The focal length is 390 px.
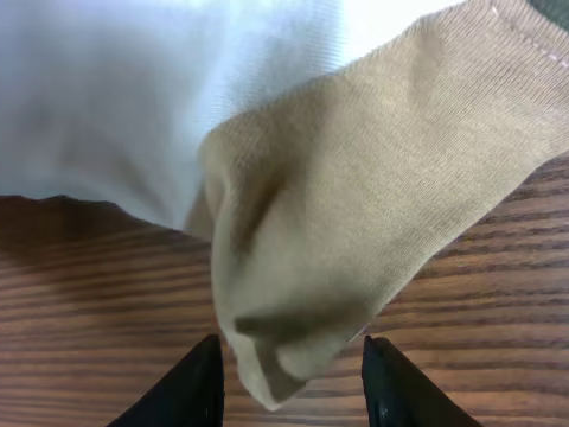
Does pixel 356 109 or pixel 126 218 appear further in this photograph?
pixel 126 218

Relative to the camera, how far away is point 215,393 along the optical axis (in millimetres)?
85

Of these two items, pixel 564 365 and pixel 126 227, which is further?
pixel 126 227

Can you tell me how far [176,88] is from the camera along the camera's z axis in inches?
3.85

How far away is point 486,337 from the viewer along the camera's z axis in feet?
0.337

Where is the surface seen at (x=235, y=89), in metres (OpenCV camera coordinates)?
(-0.012, -0.029, 0.091)

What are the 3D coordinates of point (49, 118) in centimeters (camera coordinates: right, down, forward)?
(-7.1, -2.9, 11.9)

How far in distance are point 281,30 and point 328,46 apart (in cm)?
1.1

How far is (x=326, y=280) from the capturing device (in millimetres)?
98

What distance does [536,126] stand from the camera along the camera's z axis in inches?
2.90

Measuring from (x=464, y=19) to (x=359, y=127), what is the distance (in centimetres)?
2.9

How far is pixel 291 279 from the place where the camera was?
0.099m

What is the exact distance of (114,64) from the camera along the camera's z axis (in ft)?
0.339

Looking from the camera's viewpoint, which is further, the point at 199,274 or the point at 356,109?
the point at 199,274

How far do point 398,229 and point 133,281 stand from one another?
9.9cm

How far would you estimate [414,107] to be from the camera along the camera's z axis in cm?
8.0

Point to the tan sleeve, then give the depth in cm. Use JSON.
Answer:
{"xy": [402, 203], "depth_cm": 8.8}

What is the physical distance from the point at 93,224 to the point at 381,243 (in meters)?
0.100
